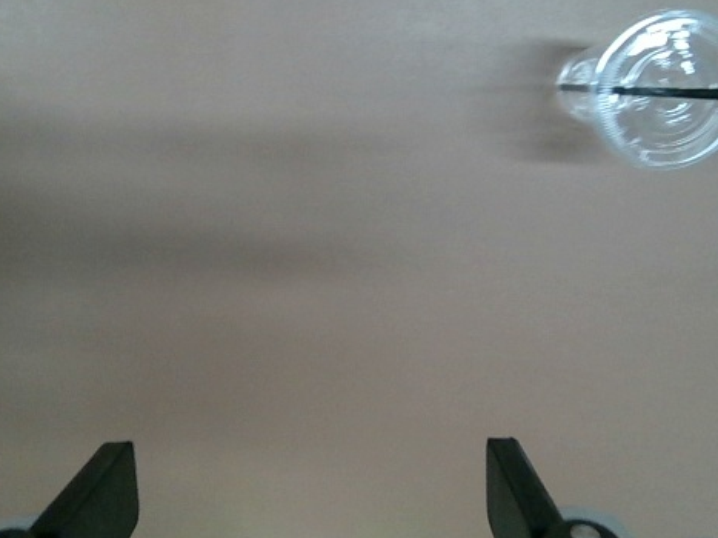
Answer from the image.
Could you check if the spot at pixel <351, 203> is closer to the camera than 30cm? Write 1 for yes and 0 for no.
0
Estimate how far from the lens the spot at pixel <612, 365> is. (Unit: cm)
58.1cm
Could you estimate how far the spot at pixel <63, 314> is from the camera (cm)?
58.7cm
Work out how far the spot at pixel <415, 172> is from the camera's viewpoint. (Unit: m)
0.527m
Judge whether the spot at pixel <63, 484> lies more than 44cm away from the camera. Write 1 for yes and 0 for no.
1
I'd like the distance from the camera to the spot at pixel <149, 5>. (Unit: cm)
48.9cm
